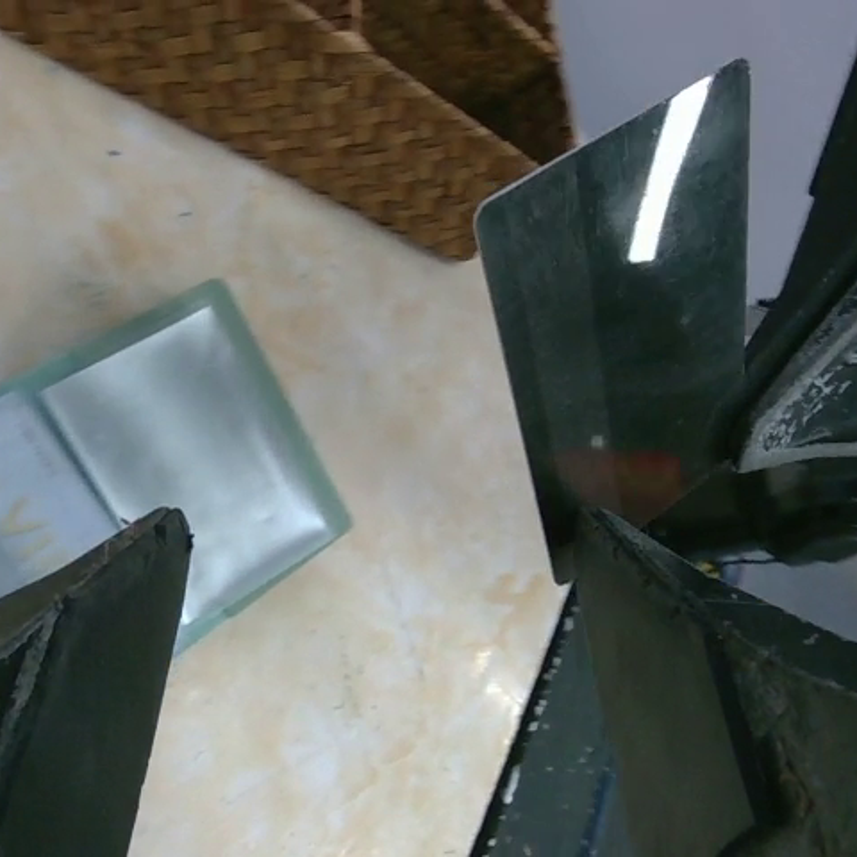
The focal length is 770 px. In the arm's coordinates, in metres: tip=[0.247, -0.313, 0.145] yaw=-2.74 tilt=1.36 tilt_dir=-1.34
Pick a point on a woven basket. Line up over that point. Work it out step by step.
Woven basket: pixel (390, 97)
Going straight down, the gripper lands at: (106, 626)
Error right in the picture ≈ 0.056 m
Error up in the picture ≈ 0.206 m
Picture right, in the arm's axes = (cos(yaw), sin(yaw)) = (cos(-2.74), sin(-2.74)) = (-0.920, -0.391)
Picture up, in the arm's axes = (-sin(yaw), cos(yaw)) = (0.391, -0.920)
Move = error right * picture right + error up * picture up = 0.056 * (-0.920, -0.391) + 0.206 * (0.391, -0.920) = (0.029, -0.211) m
New position = tip + move = (0.247, -0.313) + (0.029, -0.211) = (0.276, -0.524) m
Distance to move = sqrt(0.029^2 + (-0.211)^2) = 0.213 m
Already lined up (within 0.02 m)? 0.213 >= 0.02, so no
